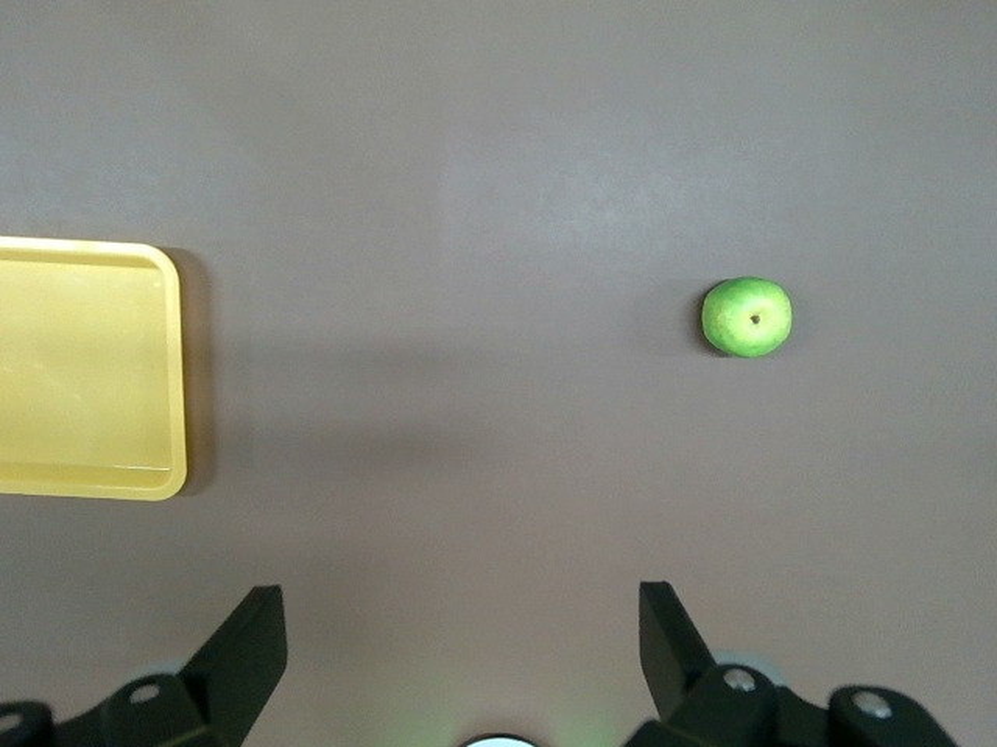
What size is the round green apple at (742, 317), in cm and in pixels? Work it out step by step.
Physical span ≈ 7.7 cm
Opposite edges: (703, 317), (790, 317)
Span in the image = 790 − 703 = 87 px
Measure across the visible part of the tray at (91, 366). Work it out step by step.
Physical span ≈ 26.2 cm
Opposite edges: (93, 241), (93, 497)
Span in the image = 497 − 241 = 256 px
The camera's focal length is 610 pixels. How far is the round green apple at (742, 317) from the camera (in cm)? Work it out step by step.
Distance = focal length × physical span / span in the image = 610 × 7.7 / 87 = 54.0 cm
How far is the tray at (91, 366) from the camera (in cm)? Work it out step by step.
Distance = focal length × physical span / span in the image = 610 × 26.2 / 256 = 62.4 cm
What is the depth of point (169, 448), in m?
0.64
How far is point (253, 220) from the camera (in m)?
0.60
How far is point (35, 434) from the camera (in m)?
0.64
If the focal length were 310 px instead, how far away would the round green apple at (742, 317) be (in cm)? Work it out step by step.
Distance = focal length × physical span / span in the image = 310 × 7.7 / 87 = 27.4 cm
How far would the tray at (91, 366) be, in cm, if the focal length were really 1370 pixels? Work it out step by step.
Distance = focal length × physical span / span in the image = 1370 × 26.2 / 256 = 140.2 cm
